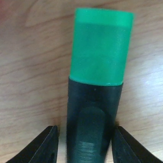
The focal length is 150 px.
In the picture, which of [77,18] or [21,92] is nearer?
[77,18]

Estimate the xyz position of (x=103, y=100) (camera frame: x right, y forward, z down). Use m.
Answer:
(0.011, 0.072, 0.009)

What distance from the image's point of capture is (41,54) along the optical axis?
0.271 ft

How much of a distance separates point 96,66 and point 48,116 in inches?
1.90

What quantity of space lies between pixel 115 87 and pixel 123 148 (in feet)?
0.11

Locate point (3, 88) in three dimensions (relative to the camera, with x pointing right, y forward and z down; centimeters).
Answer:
(-4.7, 9.1, 0.4)

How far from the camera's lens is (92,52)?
0.213 feet

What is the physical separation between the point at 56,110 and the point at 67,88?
0.02 m

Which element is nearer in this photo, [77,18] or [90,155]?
[77,18]

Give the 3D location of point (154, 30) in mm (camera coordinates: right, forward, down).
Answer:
(37, 75, -26)

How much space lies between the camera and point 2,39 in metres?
0.08

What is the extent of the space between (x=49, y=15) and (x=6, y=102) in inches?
2.28

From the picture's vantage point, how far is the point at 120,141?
0.08 meters

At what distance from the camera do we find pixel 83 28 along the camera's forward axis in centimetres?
6.3

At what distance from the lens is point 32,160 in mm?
61

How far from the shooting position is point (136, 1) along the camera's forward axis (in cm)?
7.1

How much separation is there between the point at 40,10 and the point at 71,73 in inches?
1.41

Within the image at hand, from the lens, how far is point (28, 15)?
3.02 inches

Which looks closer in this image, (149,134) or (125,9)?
(125,9)

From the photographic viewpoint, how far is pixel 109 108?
7.4 centimetres
